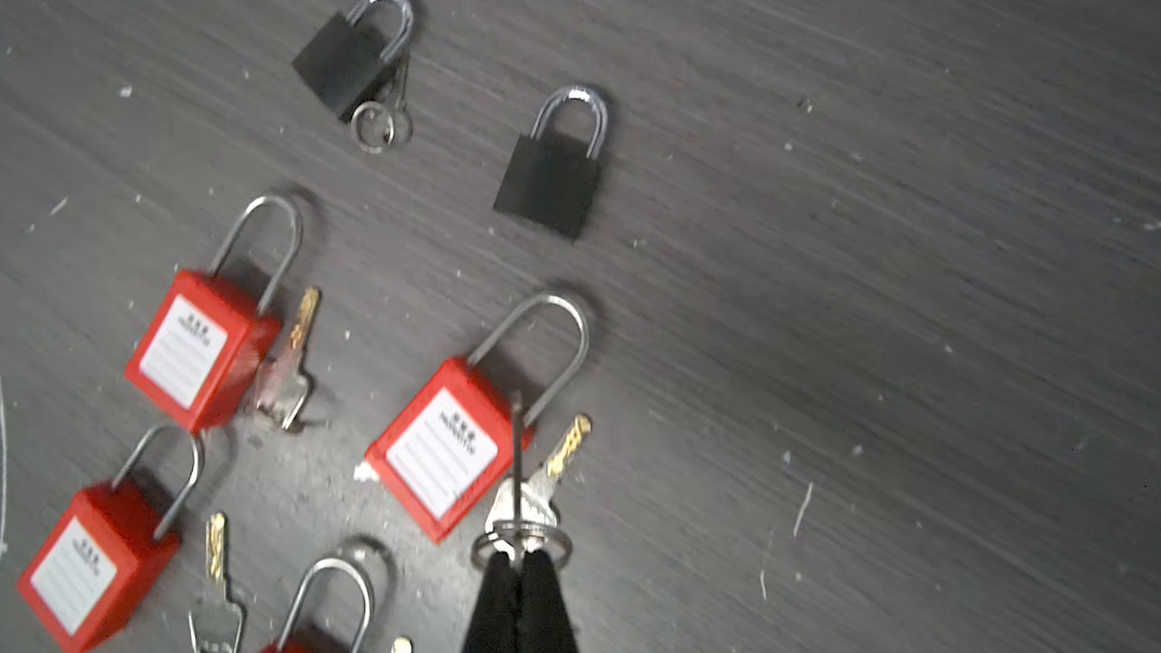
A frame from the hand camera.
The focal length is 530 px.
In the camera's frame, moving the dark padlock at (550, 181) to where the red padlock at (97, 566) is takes 0.169 metres to the left, 0.134 metres down and 0.008 metres forward.
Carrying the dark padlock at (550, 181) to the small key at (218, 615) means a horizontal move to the left in the frame.
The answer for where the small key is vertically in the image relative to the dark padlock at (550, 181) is down.
